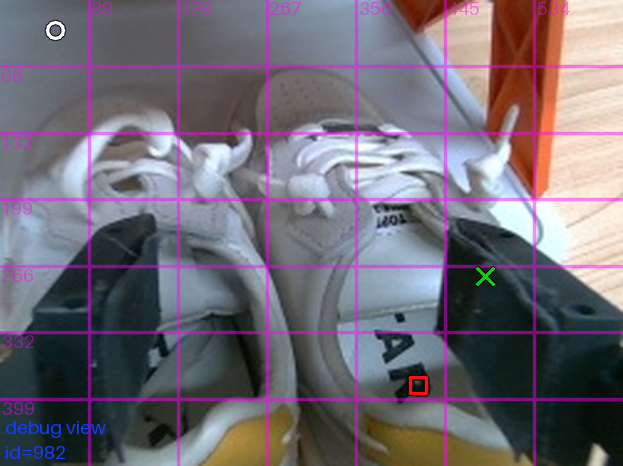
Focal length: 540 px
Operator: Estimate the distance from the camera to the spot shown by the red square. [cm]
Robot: 10.8 cm
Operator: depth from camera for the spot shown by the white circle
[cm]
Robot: 24.1 cm
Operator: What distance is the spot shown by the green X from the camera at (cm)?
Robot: 9.1 cm
